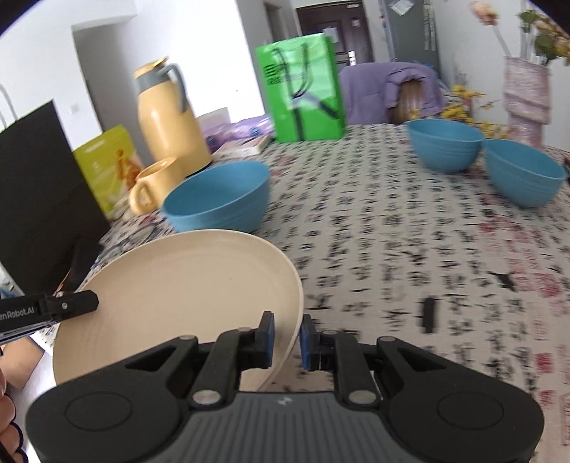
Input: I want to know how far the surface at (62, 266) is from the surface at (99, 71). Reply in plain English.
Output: Approximately 440.9cm.
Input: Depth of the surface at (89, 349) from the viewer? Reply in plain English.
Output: The camera is 15.8cm from the surface at (89, 349).
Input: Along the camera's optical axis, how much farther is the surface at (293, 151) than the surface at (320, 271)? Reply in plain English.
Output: Around 31.1cm deeper.
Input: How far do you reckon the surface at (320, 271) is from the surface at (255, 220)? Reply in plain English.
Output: I get 10.9cm.
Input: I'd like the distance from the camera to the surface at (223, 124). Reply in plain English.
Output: I'd estimate 71.7cm.
